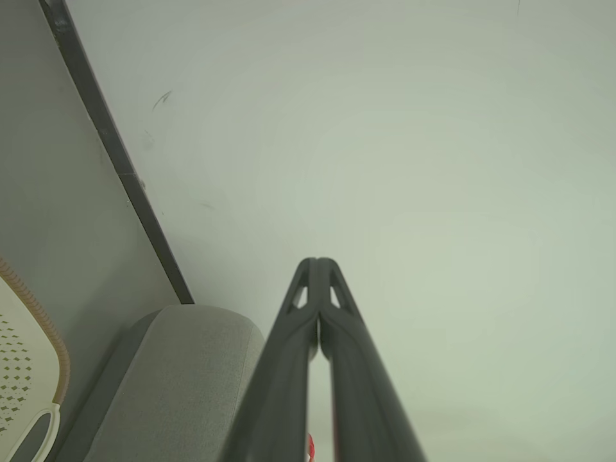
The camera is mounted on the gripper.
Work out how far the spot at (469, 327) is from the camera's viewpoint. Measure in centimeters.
51.5

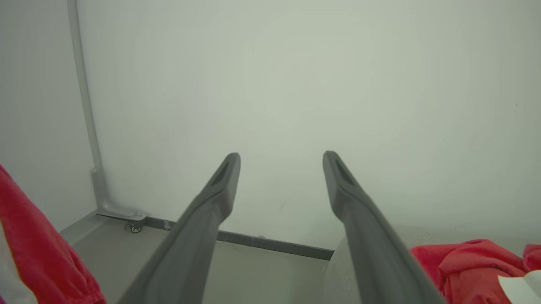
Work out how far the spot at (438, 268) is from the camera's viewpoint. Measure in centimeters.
25.7

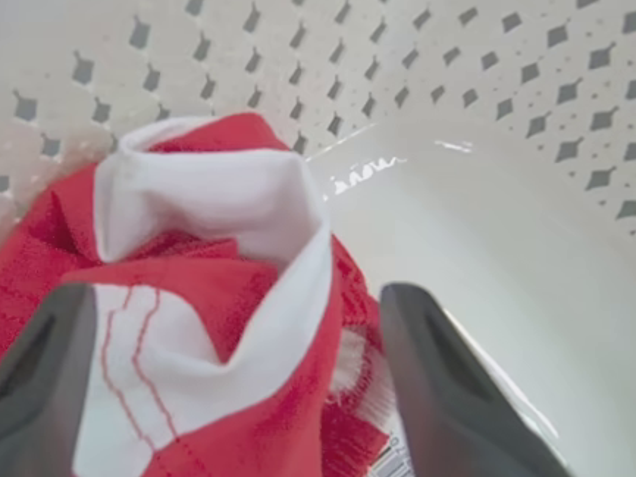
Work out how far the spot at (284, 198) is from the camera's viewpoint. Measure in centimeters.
14.0

